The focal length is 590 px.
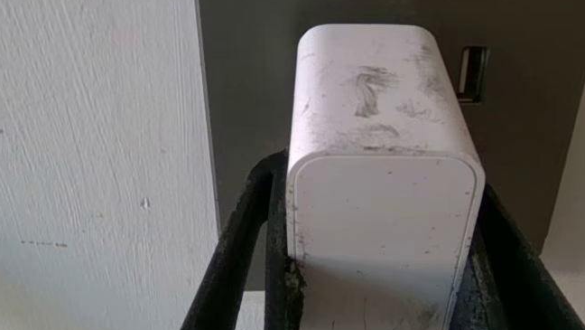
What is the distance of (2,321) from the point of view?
0.176 meters

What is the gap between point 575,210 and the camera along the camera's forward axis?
15.5cm

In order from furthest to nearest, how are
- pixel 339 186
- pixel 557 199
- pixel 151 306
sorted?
pixel 151 306, pixel 557 199, pixel 339 186

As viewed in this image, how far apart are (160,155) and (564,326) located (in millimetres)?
103

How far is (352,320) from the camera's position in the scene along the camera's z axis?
0.355ft

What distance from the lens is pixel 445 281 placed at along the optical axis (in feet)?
0.336

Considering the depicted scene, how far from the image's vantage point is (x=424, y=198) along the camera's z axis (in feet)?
0.306

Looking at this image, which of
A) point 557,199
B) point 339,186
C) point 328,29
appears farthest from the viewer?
point 557,199

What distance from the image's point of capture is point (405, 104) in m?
0.100

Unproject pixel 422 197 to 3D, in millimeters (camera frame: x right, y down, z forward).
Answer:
(21, 5, 93)

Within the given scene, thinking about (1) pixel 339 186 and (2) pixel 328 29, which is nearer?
(1) pixel 339 186

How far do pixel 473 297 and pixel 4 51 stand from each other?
0.382 feet

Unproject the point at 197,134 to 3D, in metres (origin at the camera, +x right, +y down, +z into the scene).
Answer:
(-0.023, -0.007, 0.147)

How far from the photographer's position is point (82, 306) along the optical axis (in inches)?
6.79

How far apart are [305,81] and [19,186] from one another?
0.089m

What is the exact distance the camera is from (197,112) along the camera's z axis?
145mm

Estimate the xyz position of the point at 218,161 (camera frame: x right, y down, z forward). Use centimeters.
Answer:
(-1.7, -0.1, 14.1)

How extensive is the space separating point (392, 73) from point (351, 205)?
2.8cm

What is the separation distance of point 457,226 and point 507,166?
5.4 centimetres

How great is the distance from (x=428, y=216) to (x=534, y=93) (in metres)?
0.056

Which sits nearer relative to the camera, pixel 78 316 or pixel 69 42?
pixel 69 42

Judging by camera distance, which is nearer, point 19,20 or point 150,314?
point 19,20

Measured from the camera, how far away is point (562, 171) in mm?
143
